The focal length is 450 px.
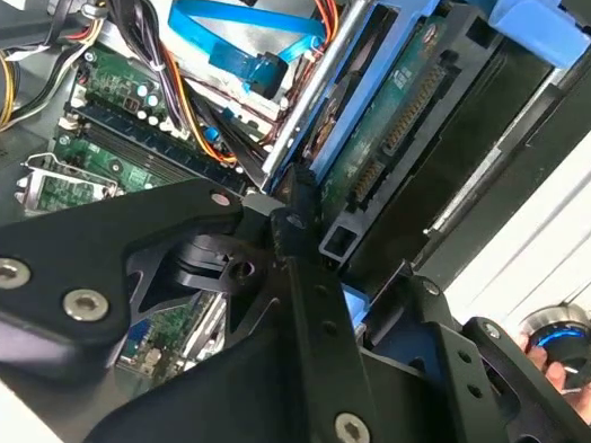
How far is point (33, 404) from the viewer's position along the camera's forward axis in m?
0.060

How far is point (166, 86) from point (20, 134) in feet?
0.527

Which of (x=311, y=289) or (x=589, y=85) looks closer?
(x=311, y=289)

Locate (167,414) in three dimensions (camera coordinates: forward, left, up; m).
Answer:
(0.060, 0.017, -0.026)

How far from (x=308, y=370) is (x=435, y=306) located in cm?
5.9

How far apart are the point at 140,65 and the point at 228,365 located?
312 mm

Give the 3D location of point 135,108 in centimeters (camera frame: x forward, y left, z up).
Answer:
(33.7, 11.8, 8.4)

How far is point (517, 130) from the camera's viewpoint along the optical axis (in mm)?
185

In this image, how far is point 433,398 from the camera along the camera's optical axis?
8.2 centimetres

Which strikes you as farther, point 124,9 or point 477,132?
point 124,9

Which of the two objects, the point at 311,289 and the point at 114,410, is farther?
the point at 311,289

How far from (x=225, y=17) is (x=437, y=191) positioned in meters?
0.146

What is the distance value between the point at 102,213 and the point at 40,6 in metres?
0.224

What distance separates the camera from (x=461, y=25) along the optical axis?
0.101m

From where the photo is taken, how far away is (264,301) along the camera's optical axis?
98mm

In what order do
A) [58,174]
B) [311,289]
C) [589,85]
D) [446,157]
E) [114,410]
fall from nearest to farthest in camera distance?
[114,410] < [311,289] < [446,157] < [589,85] < [58,174]

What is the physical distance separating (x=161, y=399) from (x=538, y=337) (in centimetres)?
43.9

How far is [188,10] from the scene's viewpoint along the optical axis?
0.197m

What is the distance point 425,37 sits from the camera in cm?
11.8

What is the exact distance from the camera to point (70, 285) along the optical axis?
6.8cm

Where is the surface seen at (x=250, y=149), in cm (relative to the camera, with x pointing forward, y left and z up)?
(29.4, 2.9, 4.7)

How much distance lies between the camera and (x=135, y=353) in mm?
430

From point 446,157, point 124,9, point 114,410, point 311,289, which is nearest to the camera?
point 114,410
